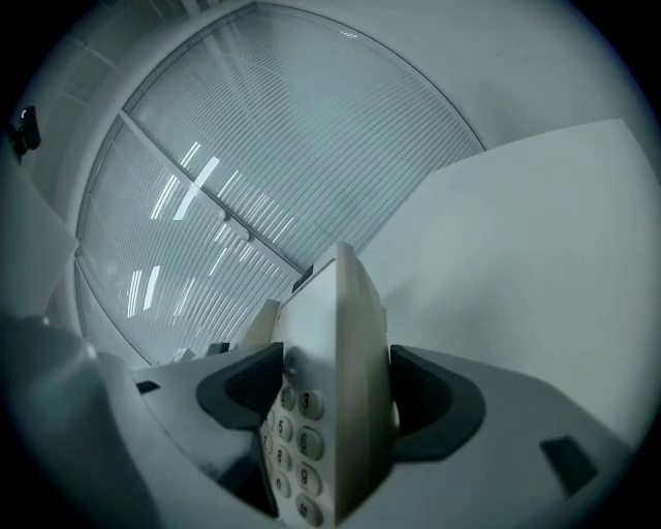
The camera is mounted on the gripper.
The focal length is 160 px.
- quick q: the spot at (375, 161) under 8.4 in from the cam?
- No
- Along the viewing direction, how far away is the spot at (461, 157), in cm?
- Approximately 50.2 cm
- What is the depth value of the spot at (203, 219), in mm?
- Approximately 441 mm
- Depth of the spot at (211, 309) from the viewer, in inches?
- Approximately 19.9 in
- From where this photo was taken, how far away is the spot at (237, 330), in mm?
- Approximately 531 mm
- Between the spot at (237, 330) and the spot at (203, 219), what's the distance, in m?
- Approximately 0.429 m
